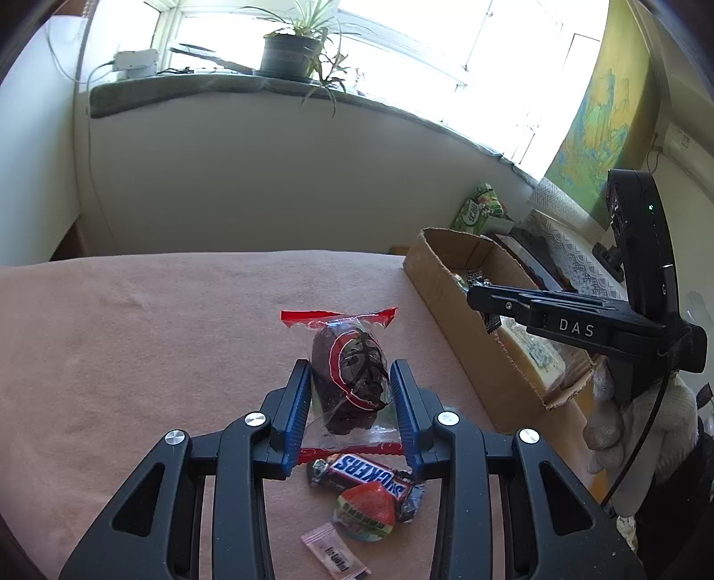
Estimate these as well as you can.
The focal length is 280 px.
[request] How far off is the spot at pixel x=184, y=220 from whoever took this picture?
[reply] 579 mm
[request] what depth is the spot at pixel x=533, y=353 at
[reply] 254 mm
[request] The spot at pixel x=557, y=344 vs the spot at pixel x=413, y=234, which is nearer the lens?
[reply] the spot at pixel x=557, y=344
